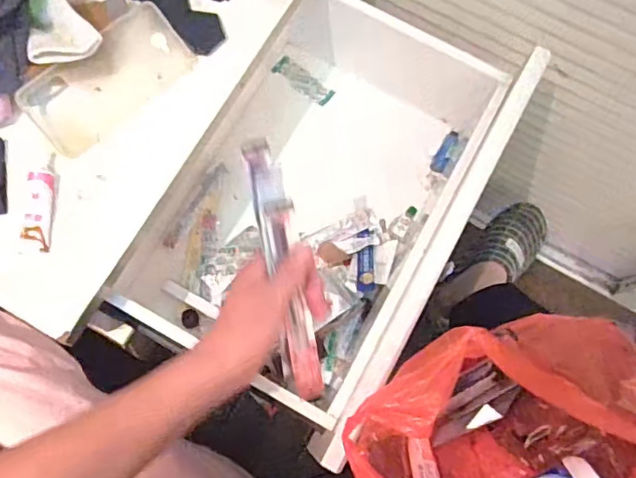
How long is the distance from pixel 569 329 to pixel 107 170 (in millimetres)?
435

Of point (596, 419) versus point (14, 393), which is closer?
point (596, 419)

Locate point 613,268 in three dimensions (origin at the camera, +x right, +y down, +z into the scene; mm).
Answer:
(574, 61, 1115)

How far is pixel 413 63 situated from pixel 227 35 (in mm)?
351

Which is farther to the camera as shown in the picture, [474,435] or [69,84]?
[69,84]

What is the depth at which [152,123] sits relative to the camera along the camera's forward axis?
0.55m

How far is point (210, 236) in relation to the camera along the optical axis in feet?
2.32

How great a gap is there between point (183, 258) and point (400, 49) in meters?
0.45

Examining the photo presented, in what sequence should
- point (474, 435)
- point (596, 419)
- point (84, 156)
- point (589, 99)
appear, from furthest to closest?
point (589, 99)
point (84, 156)
point (474, 435)
point (596, 419)

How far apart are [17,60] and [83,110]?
7.0cm

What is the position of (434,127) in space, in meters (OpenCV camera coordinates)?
(0.158, -0.152, 0.777)

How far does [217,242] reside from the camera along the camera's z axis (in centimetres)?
70.3

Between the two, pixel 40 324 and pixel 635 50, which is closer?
pixel 40 324

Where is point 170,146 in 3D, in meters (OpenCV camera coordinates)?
(-0.148, -0.092, 0.548)

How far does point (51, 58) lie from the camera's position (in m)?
0.51

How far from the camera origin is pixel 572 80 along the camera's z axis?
2.545 ft

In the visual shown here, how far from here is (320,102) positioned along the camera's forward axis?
77.2cm

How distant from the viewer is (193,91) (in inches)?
22.20

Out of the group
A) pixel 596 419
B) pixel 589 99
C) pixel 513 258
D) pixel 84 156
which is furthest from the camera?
pixel 513 258

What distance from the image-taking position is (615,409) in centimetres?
39.0

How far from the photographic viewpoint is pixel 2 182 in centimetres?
51.9

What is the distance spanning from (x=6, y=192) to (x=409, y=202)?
47.9cm

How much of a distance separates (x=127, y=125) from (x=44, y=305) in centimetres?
19.4
